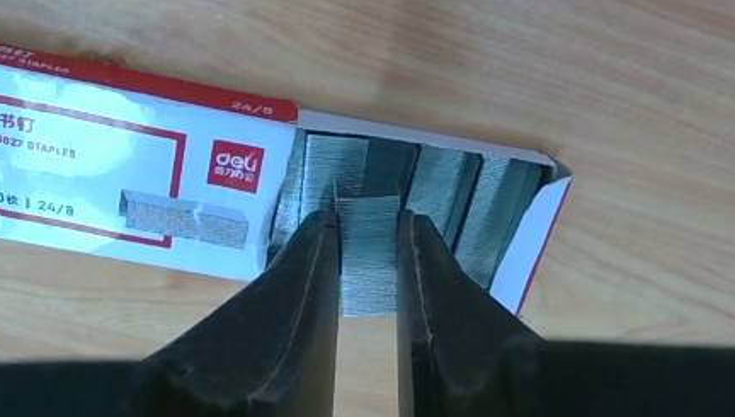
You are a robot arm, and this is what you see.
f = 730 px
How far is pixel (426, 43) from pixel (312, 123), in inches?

1.1 in

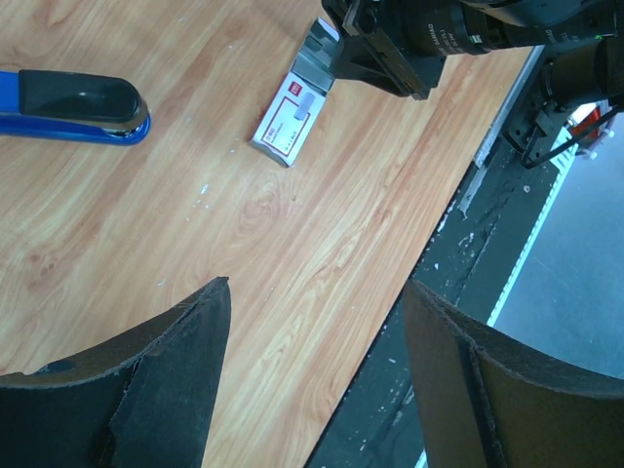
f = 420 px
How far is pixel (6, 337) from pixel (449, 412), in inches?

12.0 in

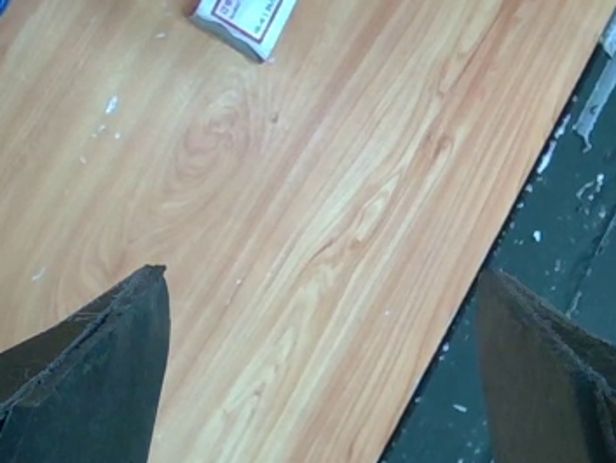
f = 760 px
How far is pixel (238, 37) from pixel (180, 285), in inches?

4.6 in

